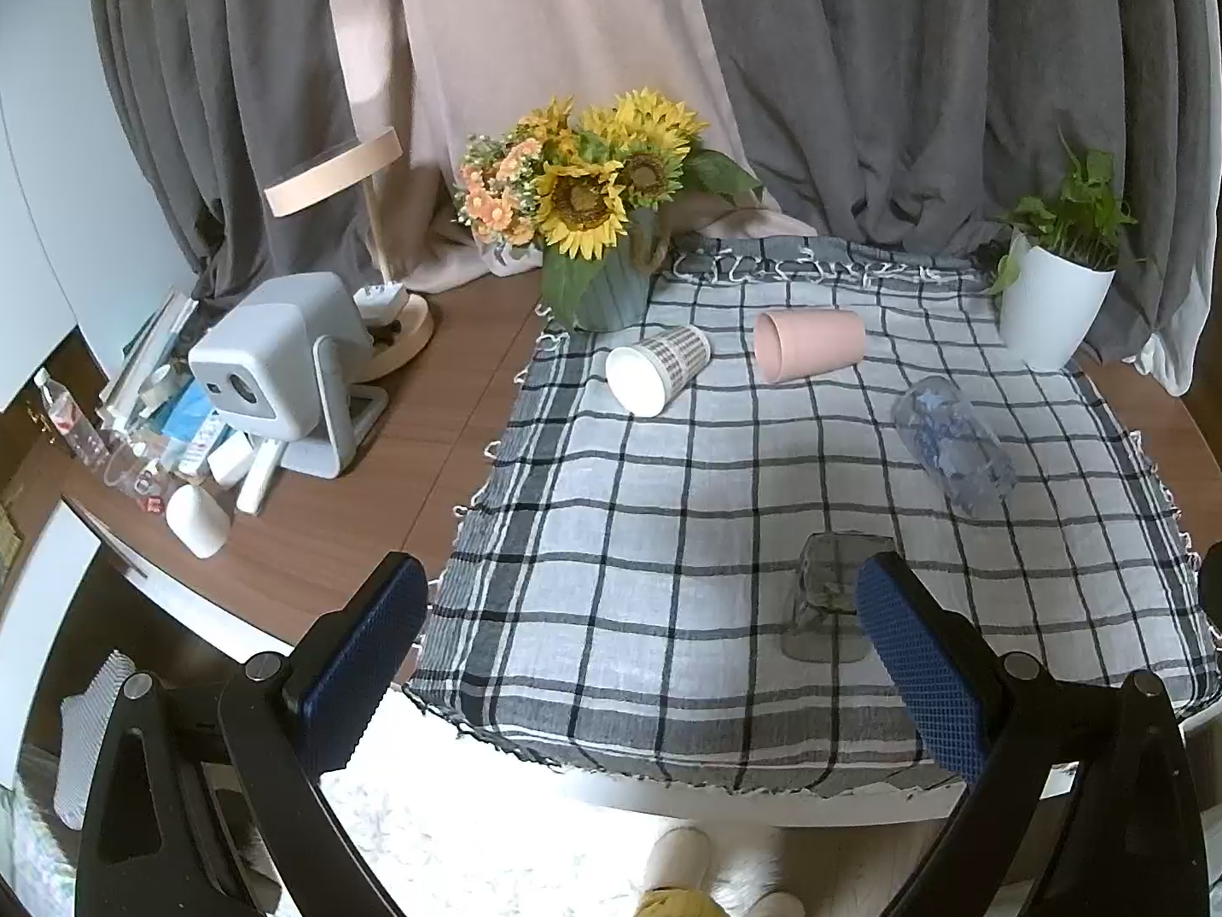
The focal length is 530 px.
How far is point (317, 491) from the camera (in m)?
0.487
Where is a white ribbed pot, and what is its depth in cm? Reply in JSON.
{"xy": [1052, 303], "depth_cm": 44.3}
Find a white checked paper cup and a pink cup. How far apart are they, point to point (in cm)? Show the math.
White checked paper cup: at (648, 372), depth: about 48.4 cm
Pink cup: at (796, 341), depth: about 49.0 cm
Offset in the image plane: about 14.6 cm
Depth offset = 49.0 - 48.4 = 0.6 cm
Straight-line distance = sqrt(offset in the image plane^2 + depth offset^2) = sqrt(14.6^2 + 0.6^2) = 14.6 cm
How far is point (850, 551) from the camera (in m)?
0.287
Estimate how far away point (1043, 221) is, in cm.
40.8
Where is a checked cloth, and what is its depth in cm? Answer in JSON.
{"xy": [611, 608], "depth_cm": 37.2}
